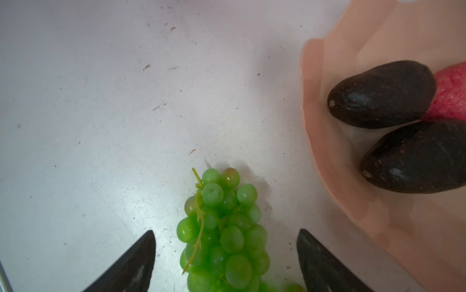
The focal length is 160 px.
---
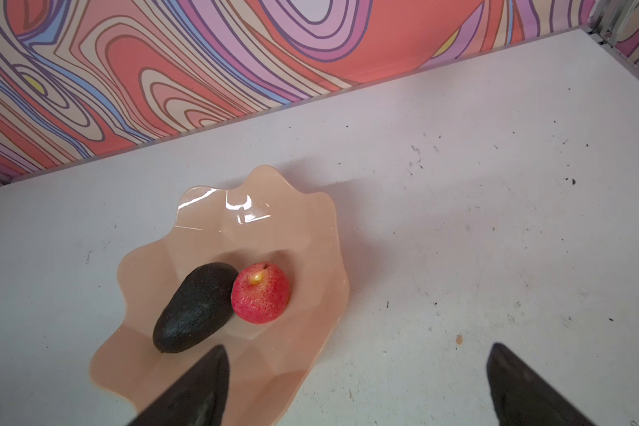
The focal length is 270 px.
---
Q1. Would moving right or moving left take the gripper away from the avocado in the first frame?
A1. left

